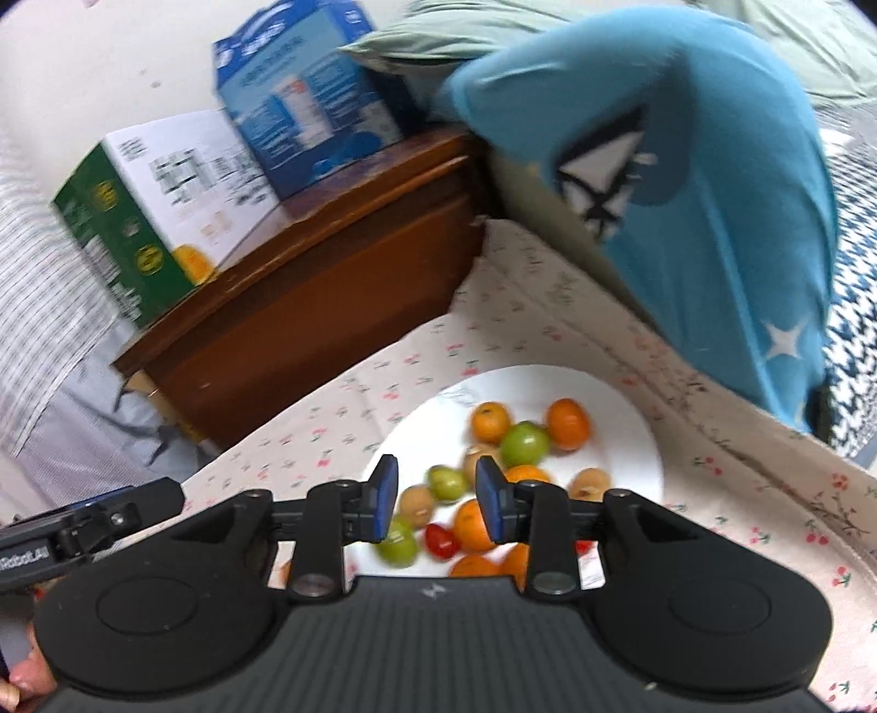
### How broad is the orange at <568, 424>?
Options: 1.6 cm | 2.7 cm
2.7 cm

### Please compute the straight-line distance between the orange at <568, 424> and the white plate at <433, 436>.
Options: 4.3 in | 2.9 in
4.3 in

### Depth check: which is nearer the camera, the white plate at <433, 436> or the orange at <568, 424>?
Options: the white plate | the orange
the orange

